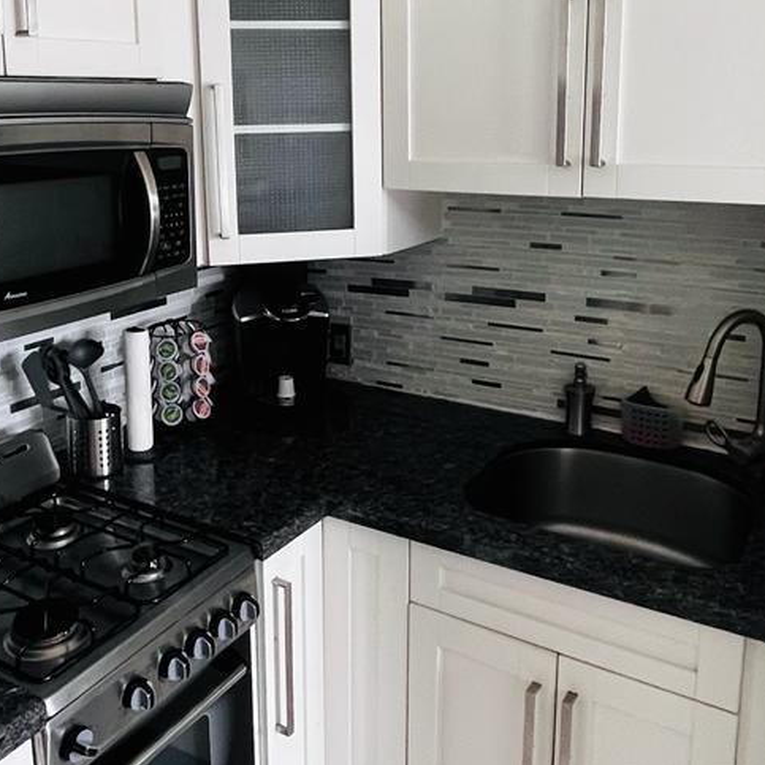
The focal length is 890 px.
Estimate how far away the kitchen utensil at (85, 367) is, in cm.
186.9
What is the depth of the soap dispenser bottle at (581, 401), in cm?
202.5
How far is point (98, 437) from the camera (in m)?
1.85
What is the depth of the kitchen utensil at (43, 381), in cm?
181.7
